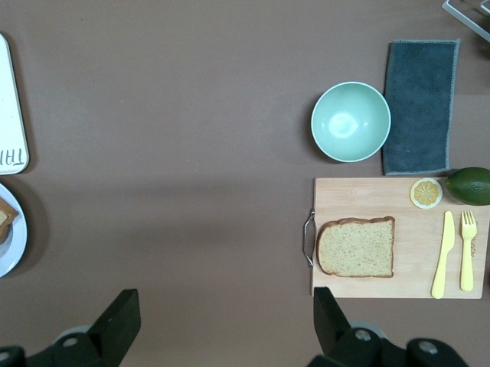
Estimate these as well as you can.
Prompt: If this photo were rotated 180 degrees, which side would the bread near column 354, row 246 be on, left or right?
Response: left

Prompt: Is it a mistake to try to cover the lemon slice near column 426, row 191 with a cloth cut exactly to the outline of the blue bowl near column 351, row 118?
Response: no

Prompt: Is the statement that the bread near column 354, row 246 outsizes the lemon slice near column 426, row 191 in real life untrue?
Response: no

